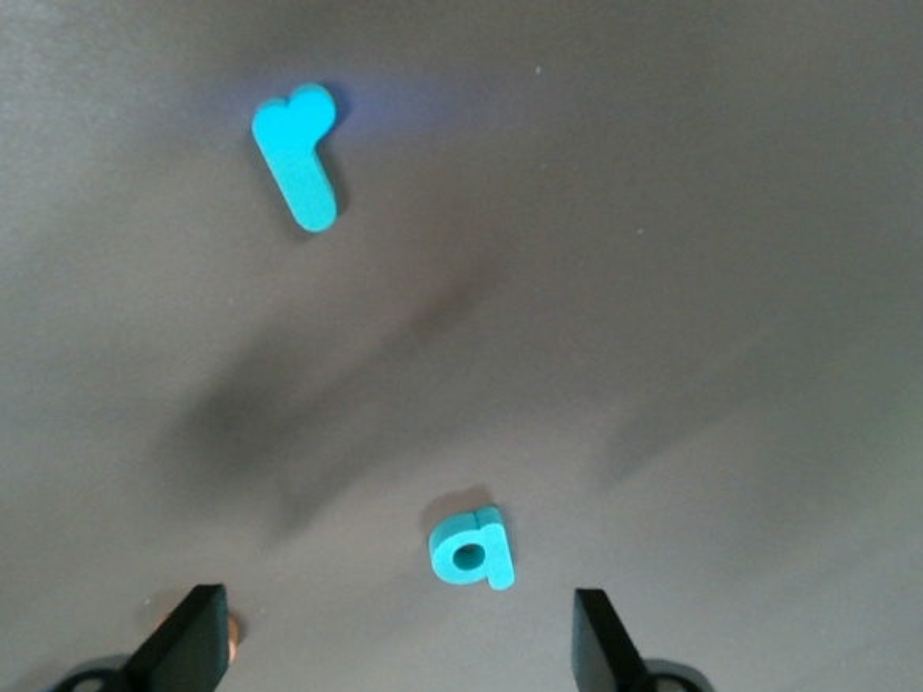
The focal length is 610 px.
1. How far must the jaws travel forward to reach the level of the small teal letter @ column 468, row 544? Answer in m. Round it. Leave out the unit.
0.03
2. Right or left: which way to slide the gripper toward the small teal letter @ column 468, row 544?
right
